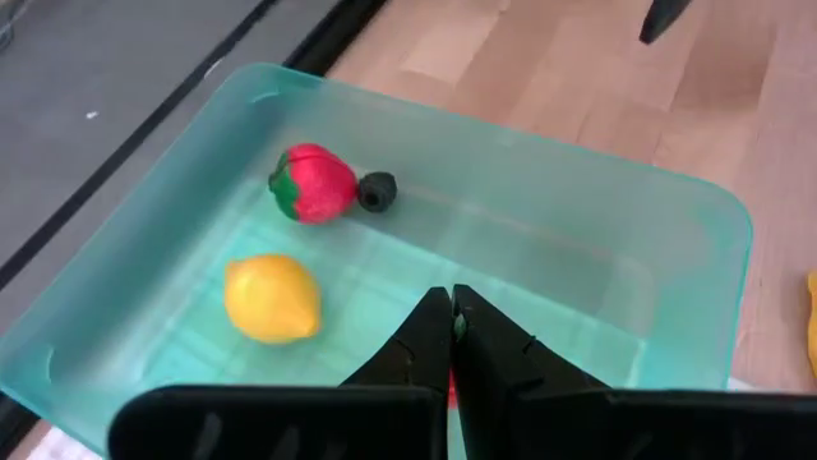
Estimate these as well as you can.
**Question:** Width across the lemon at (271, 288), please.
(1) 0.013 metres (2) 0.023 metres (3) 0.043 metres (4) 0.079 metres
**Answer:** 3

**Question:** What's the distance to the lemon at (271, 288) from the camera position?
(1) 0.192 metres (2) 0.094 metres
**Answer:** 1

